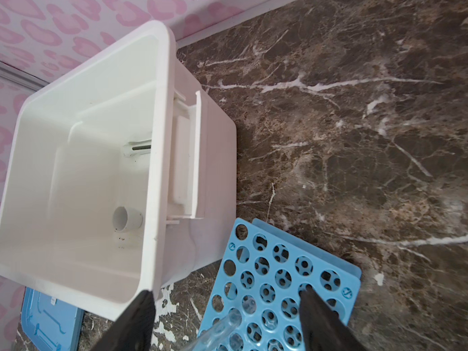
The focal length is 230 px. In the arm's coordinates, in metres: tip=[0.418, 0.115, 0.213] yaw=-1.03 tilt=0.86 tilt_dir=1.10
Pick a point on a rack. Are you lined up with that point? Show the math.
Rack: pixel (281, 285)
Going straight down, the gripper lands at: (304, 261)
Offset right in the image: about -0.024 m
Offset up in the image: about -0.023 m
Image right, in the arm's axes = (cos(yaw), sin(yaw)) = (cos(-1.03), sin(-1.03)) = (0.515, -0.857)
Image up, in the arm's axes = (-sin(yaw), cos(yaw)) = (0.857, 0.515)
Move = offset right * image right + offset up * image up = -0.024 * (0.515, -0.857) + (-0.023) * (0.857, 0.515) = (-0.032, 0.009) m
Goal = tip + move = (0.418, 0.115) + (-0.032, 0.009) = (0.386, 0.124) m
Length of the move = sqrt((-0.032)^2 + 0.009^2) = 0.033 m
Lined up (within 0.02 m)? 0.033 >= 0.02, so no
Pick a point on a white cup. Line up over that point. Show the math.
White cup: pixel (126, 219)
Going straight down, the gripper lands at: (304, 261)
Offset right in the image: about -0.293 m
Offset up in the image: about 0.046 m
Image right, in the arm's axes = (cos(yaw), sin(yaw)) = (cos(-1.03), sin(-1.03)) = (0.515, -0.857)
Image up, in the arm's axes = (-sin(yaw), cos(yaw)) = (0.857, 0.515)
Move = offset right * image right + offset up * image up = -0.293 * (0.515, -0.857) + 0.046 * (0.857, 0.515) = (-0.111, 0.275) m
Goal = tip + move = (0.418, 0.115) + (-0.111, 0.275) = (0.307, 0.390) m
Length of the move = sqrt((-0.111)^2 + 0.275^2) = 0.297 m
Lined up to begin with (within 0.02 m)? 0.297 >= 0.02, so no
